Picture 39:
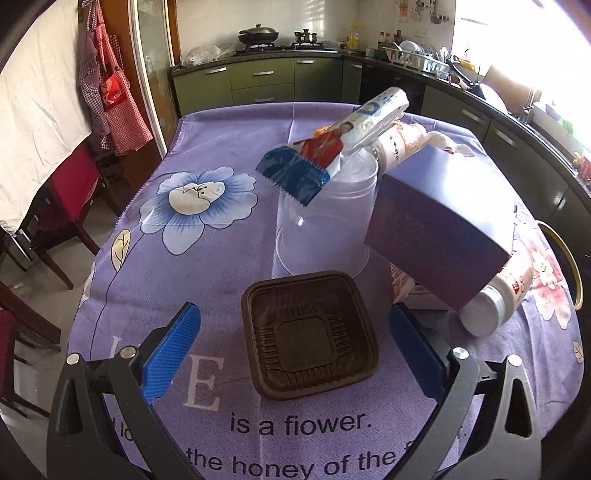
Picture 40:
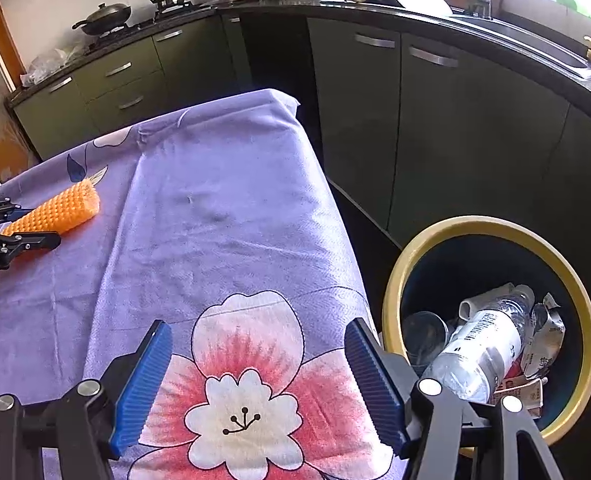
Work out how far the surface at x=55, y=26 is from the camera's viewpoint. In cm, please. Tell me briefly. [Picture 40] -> Maybe 120.7 cm.
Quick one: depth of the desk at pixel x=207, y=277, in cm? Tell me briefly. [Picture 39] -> The desk at pixel x=207, y=277 sits about 17.4 cm away.
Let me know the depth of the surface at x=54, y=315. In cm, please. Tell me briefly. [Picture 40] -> Around 19.8 cm.
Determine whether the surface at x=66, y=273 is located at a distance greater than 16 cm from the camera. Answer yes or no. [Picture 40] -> yes
